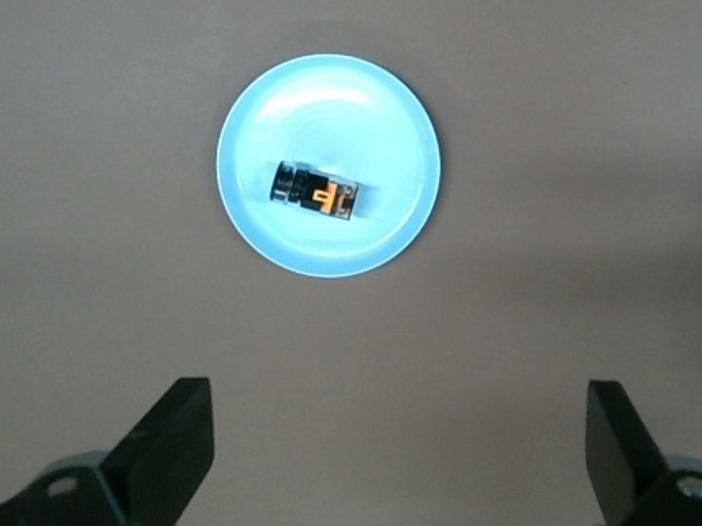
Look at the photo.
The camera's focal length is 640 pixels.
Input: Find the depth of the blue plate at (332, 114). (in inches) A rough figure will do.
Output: 21 in.
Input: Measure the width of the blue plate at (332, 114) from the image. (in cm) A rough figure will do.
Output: 19 cm.
